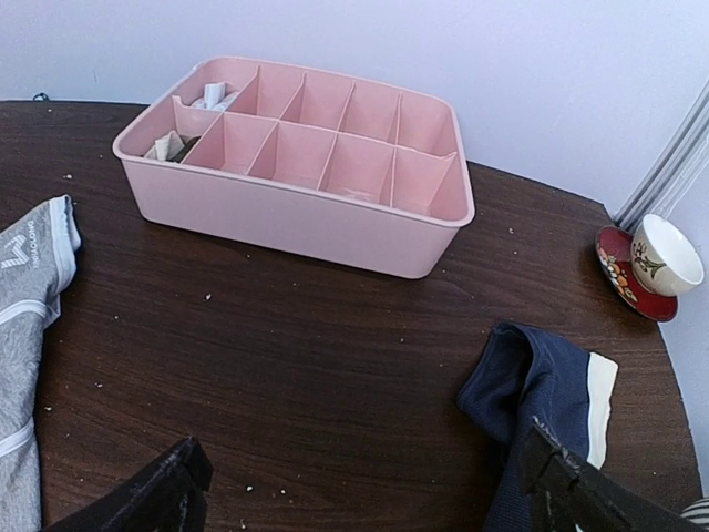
Operator: The cloth located at (533, 376) is to the right of the end effector, true?
Robot: Yes.
Operator: How far does the hand have to reach forward to get level with the cloth located at (533, 376)?
Robot: Around 13.4 cm.
